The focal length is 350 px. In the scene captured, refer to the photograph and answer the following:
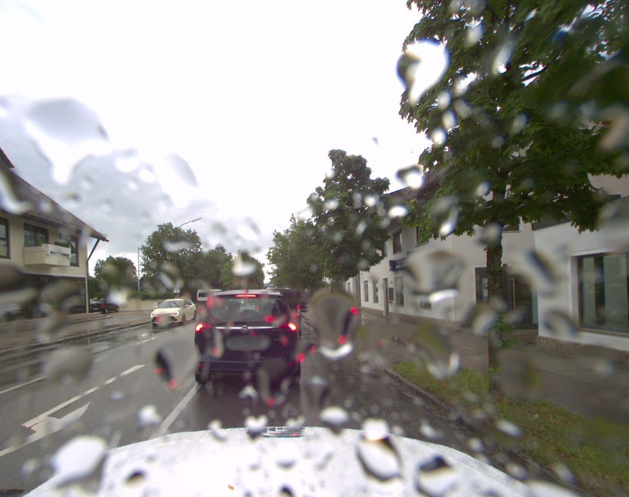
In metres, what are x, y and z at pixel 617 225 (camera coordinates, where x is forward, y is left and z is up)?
(7.42, -5.52, 0.35)

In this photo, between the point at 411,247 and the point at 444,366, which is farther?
the point at 411,247

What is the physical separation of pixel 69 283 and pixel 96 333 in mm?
12952

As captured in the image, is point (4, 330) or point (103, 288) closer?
point (4, 330)

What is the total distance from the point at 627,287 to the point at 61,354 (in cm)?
1923

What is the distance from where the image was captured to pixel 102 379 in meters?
5.95

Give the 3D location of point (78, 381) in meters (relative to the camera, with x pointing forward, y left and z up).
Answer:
(5.84, 4.39, -2.41)

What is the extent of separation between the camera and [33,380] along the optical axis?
5.96 meters

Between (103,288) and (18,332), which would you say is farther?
(103,288)

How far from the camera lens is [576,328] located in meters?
8.15

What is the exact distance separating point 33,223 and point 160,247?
77.1ft

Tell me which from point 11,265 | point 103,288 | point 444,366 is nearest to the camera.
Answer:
point 444,366

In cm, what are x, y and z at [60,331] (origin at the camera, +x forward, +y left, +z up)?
(1530, 1226, -389)

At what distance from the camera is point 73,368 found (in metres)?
7.10

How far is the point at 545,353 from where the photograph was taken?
27.9 ft

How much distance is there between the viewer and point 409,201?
6257 millimetres

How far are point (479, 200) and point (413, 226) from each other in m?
1.33

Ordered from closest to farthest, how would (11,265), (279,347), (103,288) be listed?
(279,347), (11,265), (103,288)

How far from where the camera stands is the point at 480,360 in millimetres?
7767

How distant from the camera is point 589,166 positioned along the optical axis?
14.0 feet

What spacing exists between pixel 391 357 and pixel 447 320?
6763 mm

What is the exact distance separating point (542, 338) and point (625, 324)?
1.91 metres

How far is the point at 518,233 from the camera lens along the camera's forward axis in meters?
14.1
